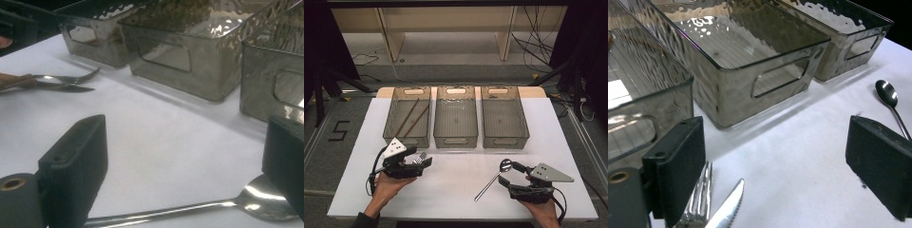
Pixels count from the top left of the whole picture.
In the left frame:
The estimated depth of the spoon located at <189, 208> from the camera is 18.1 centimeters.
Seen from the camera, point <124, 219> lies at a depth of 18.3 centimeters.
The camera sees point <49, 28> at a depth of 32.3 centimeters.
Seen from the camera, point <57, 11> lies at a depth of 42.4 centimeters.
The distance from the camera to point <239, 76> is 28.1 centimeters.
